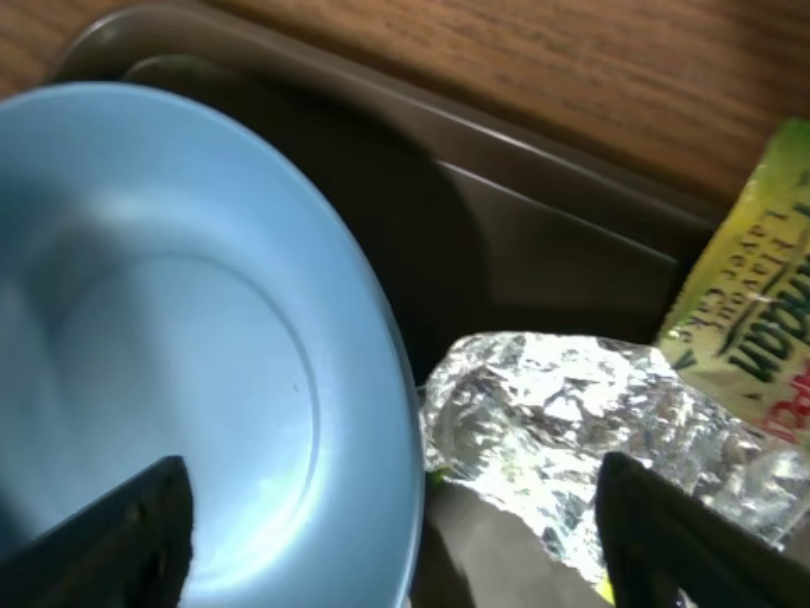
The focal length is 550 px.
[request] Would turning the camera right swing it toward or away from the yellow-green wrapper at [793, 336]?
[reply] Toward.
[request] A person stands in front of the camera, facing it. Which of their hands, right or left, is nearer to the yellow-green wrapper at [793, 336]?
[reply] Left.
